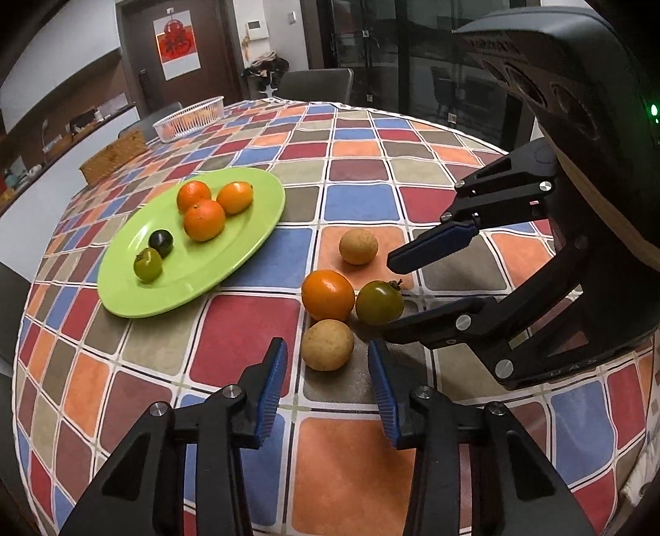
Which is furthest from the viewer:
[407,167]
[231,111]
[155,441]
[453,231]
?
[231,111]

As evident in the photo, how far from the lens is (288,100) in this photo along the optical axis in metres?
0.704

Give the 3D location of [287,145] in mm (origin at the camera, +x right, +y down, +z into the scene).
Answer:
(-65, -221, 370)

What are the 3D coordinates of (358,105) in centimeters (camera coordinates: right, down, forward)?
(22.6, -129.0, 154.4)

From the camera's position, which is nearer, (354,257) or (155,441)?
(155,441)

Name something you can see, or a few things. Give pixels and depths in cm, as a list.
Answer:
- tan fruit (327, 345): 12.2 cm

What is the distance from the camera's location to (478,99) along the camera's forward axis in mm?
848

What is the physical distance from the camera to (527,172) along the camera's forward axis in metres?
0.093

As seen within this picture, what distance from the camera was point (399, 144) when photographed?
0.342 metres

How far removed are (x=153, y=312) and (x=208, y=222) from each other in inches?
3.64

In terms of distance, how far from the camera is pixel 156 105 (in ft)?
4.534

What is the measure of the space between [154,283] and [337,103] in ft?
2.098

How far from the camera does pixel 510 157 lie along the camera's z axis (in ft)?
0.359

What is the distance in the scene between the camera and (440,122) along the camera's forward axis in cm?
111.8

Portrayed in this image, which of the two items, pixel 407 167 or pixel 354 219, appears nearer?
pixel 354 219

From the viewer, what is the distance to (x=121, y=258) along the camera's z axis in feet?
0.677

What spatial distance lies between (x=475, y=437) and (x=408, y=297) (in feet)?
0.359

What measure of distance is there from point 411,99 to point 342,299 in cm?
156.3
